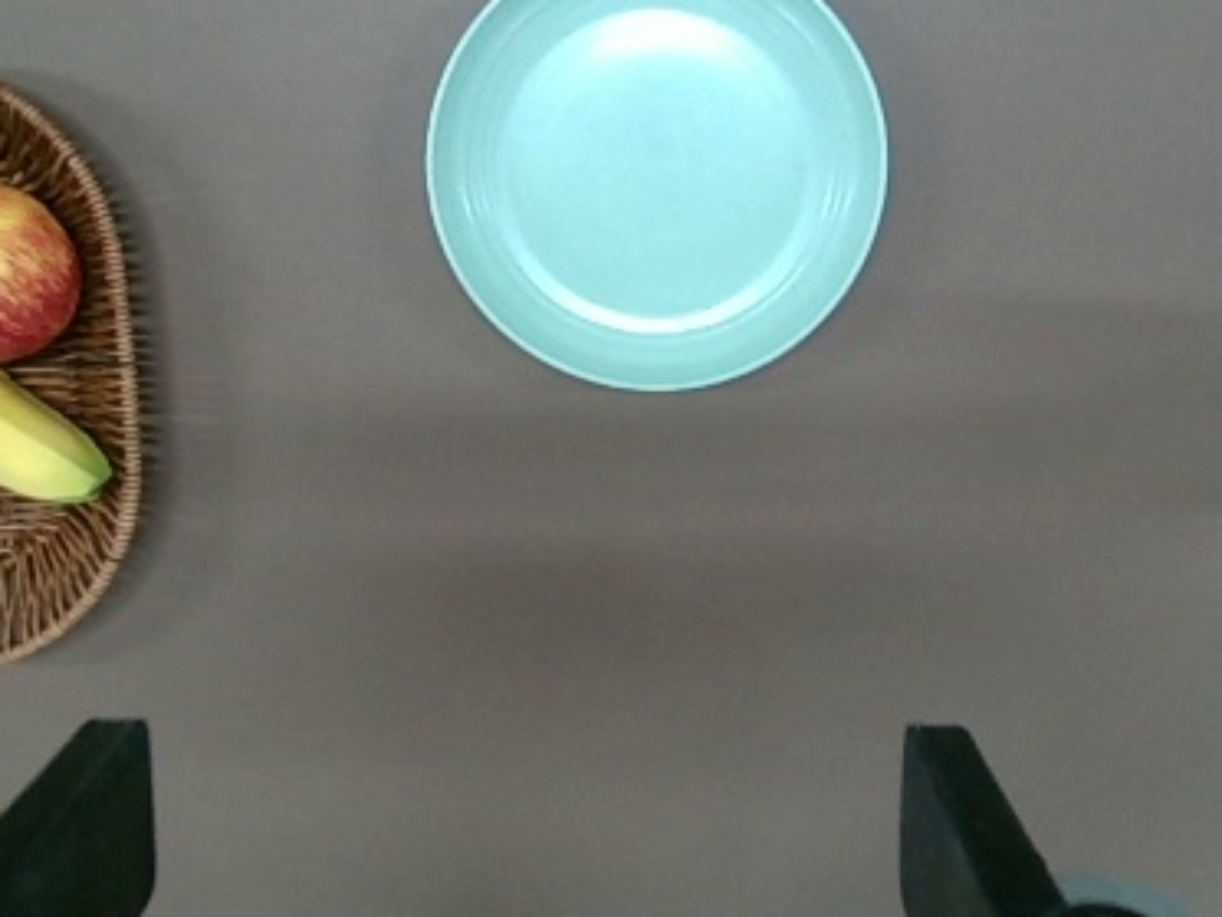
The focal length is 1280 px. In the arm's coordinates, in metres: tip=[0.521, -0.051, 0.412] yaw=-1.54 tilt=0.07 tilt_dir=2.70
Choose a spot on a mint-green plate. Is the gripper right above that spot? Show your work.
Mint-green plate: at (655, 139)
Going straight down, the gripper lands at: (619, 269)
Gap right in the image: about 0.017 m
Gap up in the image: about 0.059 m
Image right, in the arm's axes = (cos(yaw), sin(yaw)) = (cos(-1.54), sin(-1.54)) = (0.031, -1.000)
Image up, in the arm's axes = (-sin(yaw), cos(yaw)) = (1.000, 0.031)
Move = gap right * image right + gap up * image up = 0.017 * (0.031, -1.000) + 0.059 * (1.000, 0.031) = (0.060, -0.015) m
Target = tip + move = (0.521, -0.051) + (0.060, -0.015) = (0.581, -0.066) m
Length of the move = sqrt(0.060^2 + (-0.015)^2) = 0.062 m
Lined up (within 0.02 m)? 0.062 >= 0.02, so no
